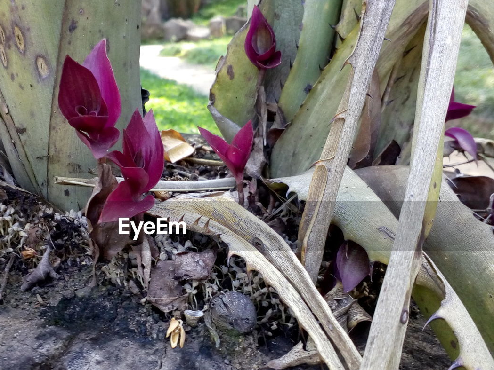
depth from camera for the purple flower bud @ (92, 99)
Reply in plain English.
54.7 cm, roughly.

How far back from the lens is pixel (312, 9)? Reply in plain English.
It's roughly 71.0 cm from the lens.

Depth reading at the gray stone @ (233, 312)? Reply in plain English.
It's roughly 58.4 cm from the lens.

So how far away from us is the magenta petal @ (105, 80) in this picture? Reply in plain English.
Roughly 55.0 cm.

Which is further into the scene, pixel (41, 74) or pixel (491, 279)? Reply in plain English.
The more distant is pixel (41, 74).

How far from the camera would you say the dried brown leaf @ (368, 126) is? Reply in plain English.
65.5 cm from the camera.

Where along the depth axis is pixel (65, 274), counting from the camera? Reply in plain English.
It's about 65.5 cm away.

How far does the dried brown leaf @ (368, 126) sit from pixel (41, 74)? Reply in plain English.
Just about 33.4 cm.

